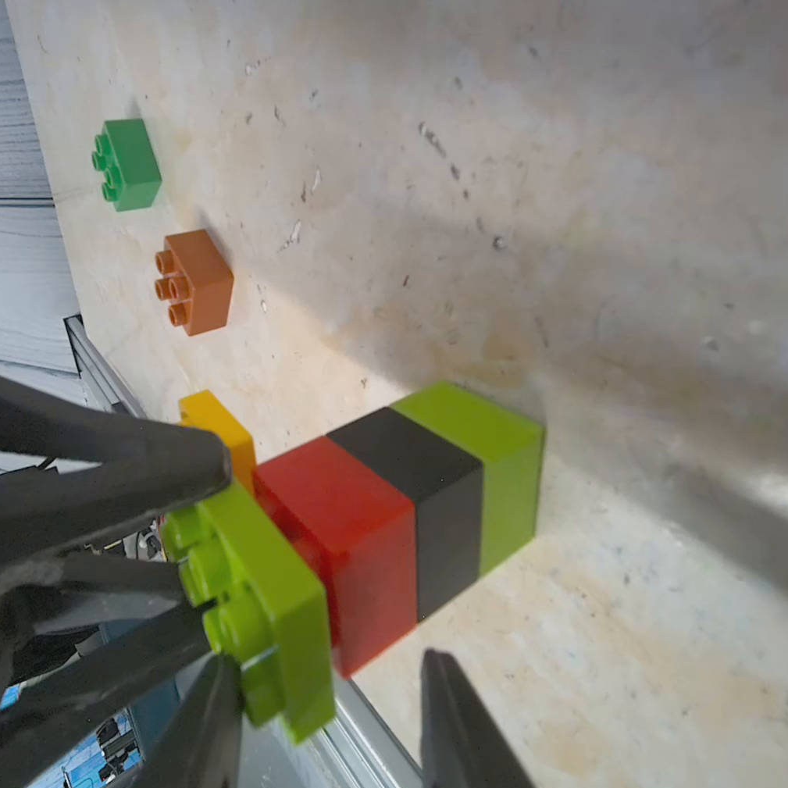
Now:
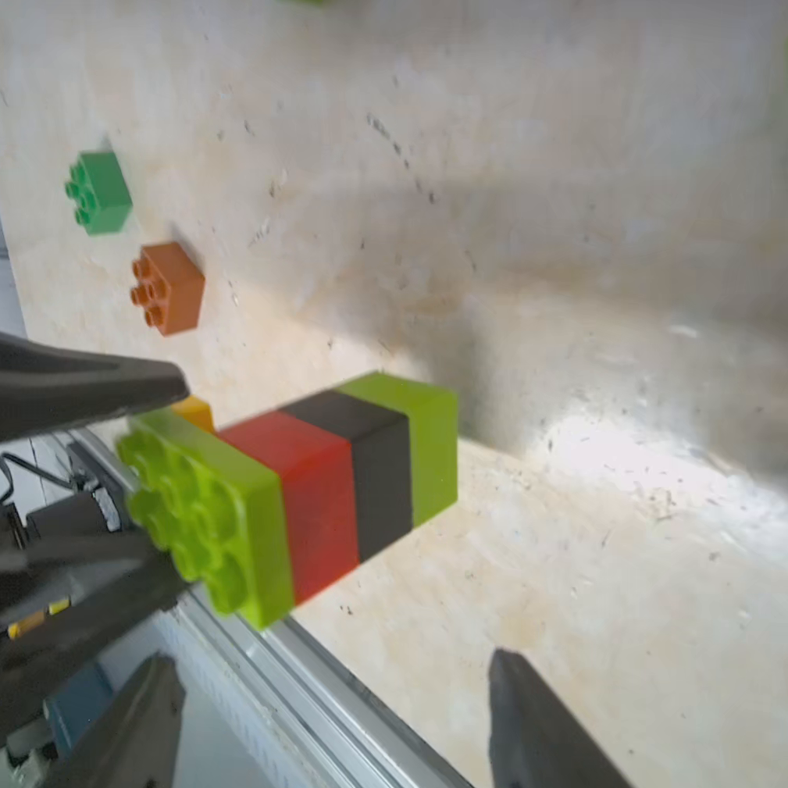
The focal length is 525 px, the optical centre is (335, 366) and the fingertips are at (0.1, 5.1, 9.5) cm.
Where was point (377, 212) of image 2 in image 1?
[425, 245]
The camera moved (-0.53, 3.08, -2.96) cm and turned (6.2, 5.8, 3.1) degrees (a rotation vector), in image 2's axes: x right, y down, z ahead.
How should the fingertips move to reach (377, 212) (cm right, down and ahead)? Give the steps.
In image 1: (425, 245)
Lens distortion: small
Without the rotation = (425, 245) rotated by (-6.2, -5.8, -3.1) degrees = (365, 302)
Parallax in y = 302 − 212 = 90 px
Pixels from centre = 302 − 366 = -64 px
Depth = (focal length × move down − pixels from centre × move ahead) ÷ parallax = (525 × 3.08 − (-64) × (-2.96)) ÷ 90 = (1617 − 189.44) ÷ 90 = 1427.56 ÷ 90 = 15.9 cm
Right of the camera ≈ 1.3 cm
Down from the camera ≈ -4.4 cm
Offset = (right, down, depth) − fingertips = (1.3, -4.4, 15.9) − (0.1, 5.1, 9.5) = (1.2, -9.5, 6.4) cm
Between the fingers? no
